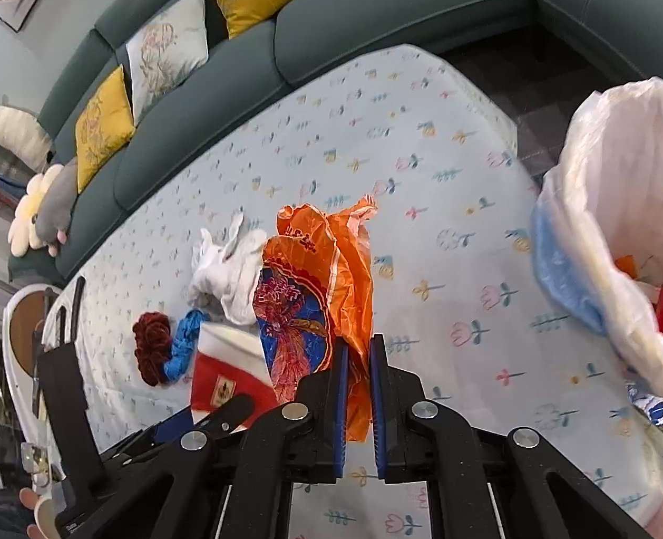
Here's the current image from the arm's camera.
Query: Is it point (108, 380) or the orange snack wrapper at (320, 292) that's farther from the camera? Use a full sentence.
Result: When point (108, 380) and the orange snack wrapper at (320, 292) are compared by camera distance, the farther is point (108, 380).
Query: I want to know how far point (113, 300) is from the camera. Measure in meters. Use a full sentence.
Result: Point (113, 300) appears at a camera distance of 0.460 meters.
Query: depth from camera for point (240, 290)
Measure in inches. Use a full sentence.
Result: The range from the camera to point (240, 290) is 10.4 inches.
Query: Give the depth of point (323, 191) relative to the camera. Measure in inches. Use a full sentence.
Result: Along the camera's viewing axis, point (323, 191) is 11.6 inches out.
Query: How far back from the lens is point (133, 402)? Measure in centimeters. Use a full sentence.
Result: In this image, the depth of point (133, 402) is roughly 34.1 centimeters.
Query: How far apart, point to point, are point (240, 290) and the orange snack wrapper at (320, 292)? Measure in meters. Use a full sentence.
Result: A straight line from point (240, 290) to the orange snack wrapper at (320, 292) would be 0.152 meters long.
